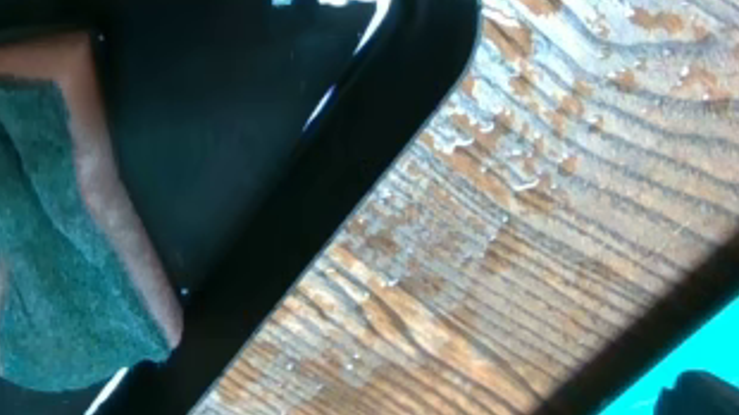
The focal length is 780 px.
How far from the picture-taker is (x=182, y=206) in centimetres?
22.4

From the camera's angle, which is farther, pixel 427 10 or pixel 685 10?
pixel 685 10

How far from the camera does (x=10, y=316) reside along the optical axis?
197mm

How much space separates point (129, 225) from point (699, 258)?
0.618 feet

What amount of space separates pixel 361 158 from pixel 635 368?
0.485 feet

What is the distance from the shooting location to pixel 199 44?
204 millimetres

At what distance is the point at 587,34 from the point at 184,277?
0.457 ft

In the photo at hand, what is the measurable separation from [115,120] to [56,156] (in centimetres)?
3.2

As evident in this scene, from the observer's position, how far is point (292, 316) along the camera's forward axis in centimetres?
25.2

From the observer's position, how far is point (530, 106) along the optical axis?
0.776 ft

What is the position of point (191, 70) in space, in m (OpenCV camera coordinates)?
(-0.049, -0.037, 0.206)

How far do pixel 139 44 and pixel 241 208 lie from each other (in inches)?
2.24

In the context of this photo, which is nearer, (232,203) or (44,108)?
(44,108)

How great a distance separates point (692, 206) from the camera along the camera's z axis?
26.5 centimetres

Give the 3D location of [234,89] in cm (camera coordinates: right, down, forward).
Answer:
(-3.8, -3.3, 21.1)

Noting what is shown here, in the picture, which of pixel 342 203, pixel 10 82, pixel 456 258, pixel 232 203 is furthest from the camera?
pixel 456 258

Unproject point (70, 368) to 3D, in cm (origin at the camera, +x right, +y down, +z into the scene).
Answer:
(-8.2, 4.4, 20.9)

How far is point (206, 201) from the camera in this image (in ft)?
0.737

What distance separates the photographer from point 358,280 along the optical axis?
25.1 centimetres

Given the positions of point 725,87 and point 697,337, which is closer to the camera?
point 725,87

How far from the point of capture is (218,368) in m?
0.212

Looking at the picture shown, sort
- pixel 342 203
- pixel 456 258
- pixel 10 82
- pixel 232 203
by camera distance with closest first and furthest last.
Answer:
pixel 10 82 < pixel 342 203 < pixel 232 203 < pixel 456 258
